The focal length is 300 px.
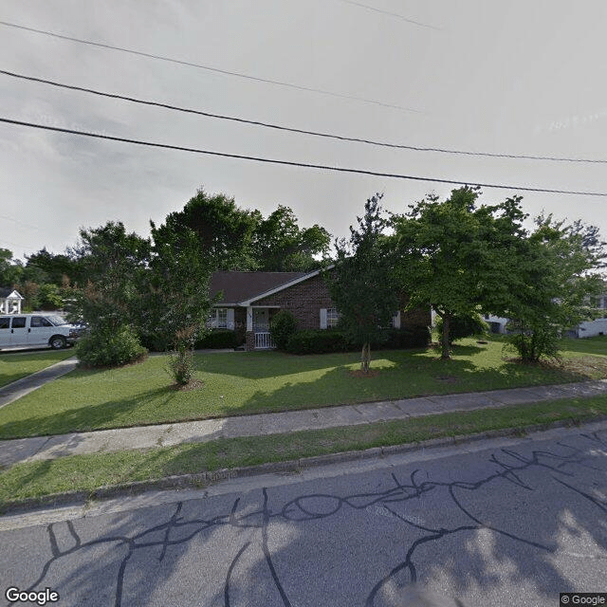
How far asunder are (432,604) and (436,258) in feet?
31.0

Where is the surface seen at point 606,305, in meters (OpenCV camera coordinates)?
(26.45, 0.21, 26.56)

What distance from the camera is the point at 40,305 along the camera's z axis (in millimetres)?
48094

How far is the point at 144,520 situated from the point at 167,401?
13.5ft

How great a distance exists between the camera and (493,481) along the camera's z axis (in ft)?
13.3

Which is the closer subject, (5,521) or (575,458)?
(5,521)

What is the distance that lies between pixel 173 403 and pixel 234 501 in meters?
4.01

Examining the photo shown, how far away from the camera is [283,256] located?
37500 millimetres

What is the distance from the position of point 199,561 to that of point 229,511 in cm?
71

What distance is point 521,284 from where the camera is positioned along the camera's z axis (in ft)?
29.1

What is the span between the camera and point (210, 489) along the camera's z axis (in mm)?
3879

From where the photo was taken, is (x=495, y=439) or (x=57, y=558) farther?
(x=495, y=439)

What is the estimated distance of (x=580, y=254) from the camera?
1002cm

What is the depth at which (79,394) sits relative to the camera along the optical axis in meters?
7.79

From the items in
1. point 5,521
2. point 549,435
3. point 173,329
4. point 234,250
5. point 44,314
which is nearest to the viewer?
point 5,521

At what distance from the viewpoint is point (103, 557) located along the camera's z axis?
2797mm

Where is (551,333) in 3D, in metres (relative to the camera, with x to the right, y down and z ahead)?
(8.78, 1.06, 10.77)

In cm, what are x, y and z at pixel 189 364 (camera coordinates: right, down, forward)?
(-318, 170, 848)

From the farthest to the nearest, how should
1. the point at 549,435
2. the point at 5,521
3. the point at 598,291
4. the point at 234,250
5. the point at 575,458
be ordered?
1. the point at 234,250
2. the point at 598,291
3. the point at 549,435
4. the point at 575,458
5. the point at 5,521

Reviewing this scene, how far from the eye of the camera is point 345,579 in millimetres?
2547

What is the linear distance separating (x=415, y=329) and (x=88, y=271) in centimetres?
1496

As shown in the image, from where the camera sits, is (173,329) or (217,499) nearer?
(217,499)

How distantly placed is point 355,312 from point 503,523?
6.74 m
